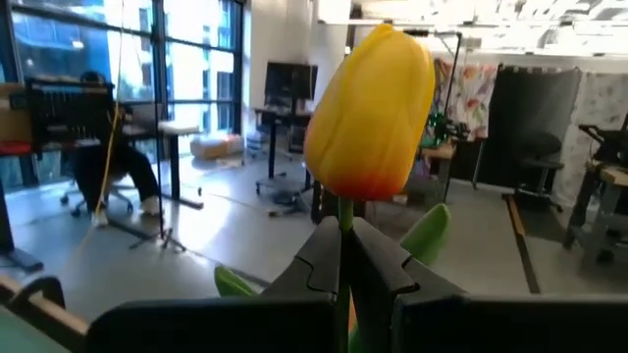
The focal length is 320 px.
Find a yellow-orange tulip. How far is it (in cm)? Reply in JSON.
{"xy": [367, 124], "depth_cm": 8.3}
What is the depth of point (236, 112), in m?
5.731
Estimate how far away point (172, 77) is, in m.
4.489
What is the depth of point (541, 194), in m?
4.350
